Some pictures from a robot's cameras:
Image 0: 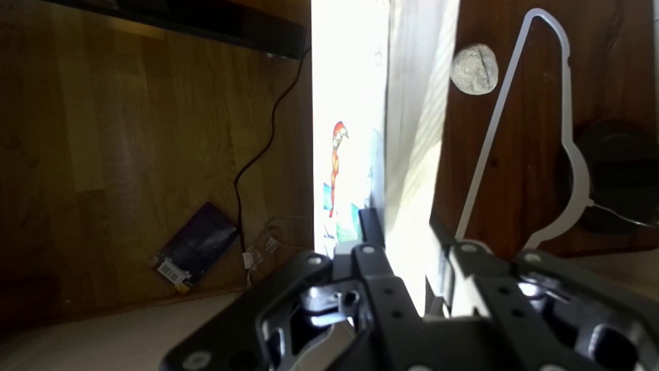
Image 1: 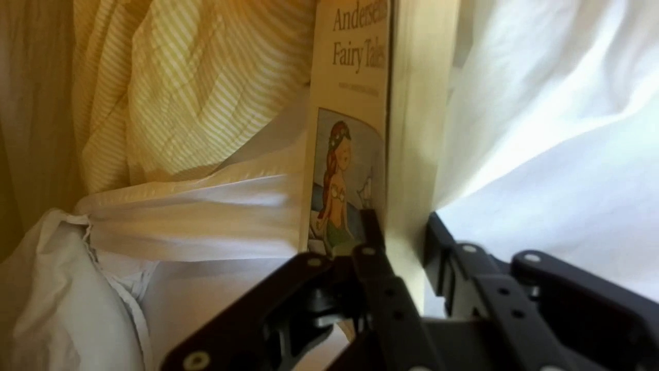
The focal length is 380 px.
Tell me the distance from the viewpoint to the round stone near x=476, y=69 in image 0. 449 millimetres
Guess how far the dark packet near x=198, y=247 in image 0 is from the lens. 884 millimetres
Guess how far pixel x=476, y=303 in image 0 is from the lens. 99 millimetres
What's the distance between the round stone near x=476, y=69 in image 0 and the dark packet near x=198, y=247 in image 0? 709 millimetres
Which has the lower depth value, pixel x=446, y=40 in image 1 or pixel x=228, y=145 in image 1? Pixel x=446, y=40 in image 1
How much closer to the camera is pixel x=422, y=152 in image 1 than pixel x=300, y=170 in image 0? 814 millimetres
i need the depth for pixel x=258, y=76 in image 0 932 millimetres
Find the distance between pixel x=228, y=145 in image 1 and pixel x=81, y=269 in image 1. 374 millimetres
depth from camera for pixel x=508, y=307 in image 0 92 millimetres
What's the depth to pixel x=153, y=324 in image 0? 688 millimetres
